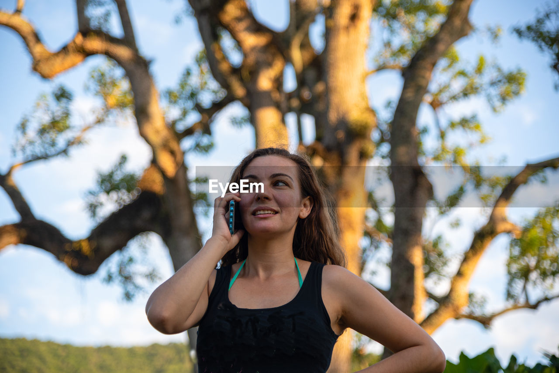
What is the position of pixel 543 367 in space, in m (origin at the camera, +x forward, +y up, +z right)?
(3.59, -1.29, 1.88)

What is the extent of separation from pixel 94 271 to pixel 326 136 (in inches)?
185

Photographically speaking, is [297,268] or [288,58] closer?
[297,268]

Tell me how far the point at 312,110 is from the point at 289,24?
1813 mm

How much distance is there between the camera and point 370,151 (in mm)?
6707

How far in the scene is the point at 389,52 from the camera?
34.4 feet

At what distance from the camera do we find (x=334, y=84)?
6922mm

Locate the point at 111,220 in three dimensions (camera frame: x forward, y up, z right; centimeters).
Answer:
(881, -59, -294)

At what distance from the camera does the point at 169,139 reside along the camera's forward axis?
25.9 ft

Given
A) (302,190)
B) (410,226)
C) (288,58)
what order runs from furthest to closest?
(288,58) → (410,226) → (302,190)

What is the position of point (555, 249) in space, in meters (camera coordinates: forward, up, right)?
(7.47, -0.94, 4.09)

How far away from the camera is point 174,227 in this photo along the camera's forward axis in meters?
8.12

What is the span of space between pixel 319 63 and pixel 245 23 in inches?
70.2

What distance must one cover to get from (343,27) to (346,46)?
0.93 ft

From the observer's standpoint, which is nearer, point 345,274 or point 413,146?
point 345,274

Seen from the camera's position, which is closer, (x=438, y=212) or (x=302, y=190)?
(x=302, y=190)

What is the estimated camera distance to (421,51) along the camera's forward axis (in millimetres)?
7078

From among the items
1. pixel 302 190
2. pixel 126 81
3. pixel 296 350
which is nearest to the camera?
pixel 296 350

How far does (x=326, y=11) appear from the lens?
7.39m

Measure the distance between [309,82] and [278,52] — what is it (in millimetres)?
957

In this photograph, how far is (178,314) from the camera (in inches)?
80.0

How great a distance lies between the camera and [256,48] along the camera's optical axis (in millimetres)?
8250

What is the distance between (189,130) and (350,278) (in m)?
7.50
